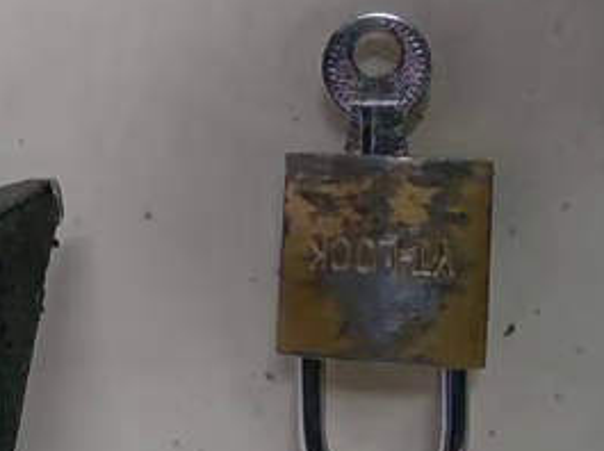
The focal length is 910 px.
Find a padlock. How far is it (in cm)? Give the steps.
Position in the image: (388, 231)
Edges: (280, 263), (489, 274)
Apparent size = sqrt((489 - 280)^2 + (274 - 263)^2) = 209 px
True size ≈ 2.3 cm
Distance from the camera = focal length * true size / apparent size = 910 * 2.3 / 209 = 10.0 cm
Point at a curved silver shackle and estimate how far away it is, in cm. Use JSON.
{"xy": [379, 58], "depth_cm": 10.7}
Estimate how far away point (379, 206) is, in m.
0.098
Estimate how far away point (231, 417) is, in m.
0.105
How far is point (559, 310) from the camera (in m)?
0.100
